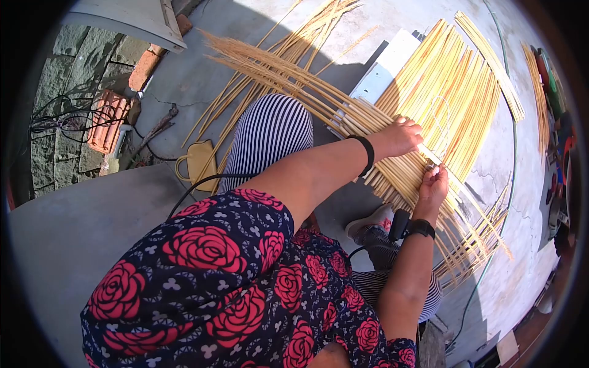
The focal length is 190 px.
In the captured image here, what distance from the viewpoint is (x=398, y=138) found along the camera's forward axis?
34.2cm

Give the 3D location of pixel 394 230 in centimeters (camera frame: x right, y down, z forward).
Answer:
(21.2, 8.3, 35.5)

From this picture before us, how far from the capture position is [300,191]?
0.699ft

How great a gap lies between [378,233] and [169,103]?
1.055 m

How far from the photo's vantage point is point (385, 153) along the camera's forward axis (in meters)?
0.344

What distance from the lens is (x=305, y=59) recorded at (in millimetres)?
581

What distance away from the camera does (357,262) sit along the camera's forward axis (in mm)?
803

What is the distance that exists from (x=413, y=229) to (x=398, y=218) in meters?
0.045

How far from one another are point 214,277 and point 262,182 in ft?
0.391

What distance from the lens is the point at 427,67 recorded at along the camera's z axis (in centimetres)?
33.9

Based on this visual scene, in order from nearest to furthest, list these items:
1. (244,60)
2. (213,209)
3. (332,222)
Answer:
(213,209) → (244,60) → (332,222)

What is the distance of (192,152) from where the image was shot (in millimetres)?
698

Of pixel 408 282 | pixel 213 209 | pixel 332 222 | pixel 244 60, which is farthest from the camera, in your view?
pixel 332 222

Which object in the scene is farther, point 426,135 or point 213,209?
point 426,135

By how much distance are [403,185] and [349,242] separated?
0.425m

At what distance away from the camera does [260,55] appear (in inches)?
14.81

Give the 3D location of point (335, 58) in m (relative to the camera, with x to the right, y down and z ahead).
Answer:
(0.155, -0.500, 0.571)

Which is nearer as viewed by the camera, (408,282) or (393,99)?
(408,282)

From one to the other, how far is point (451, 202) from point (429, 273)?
29.3cm

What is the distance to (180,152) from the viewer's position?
2.456ft

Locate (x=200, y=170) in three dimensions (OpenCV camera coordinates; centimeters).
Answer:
(-38.6, -8.7, 70.9)

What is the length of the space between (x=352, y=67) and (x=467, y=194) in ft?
1.941

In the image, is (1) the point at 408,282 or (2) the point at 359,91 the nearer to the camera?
(1) the point at 408,282
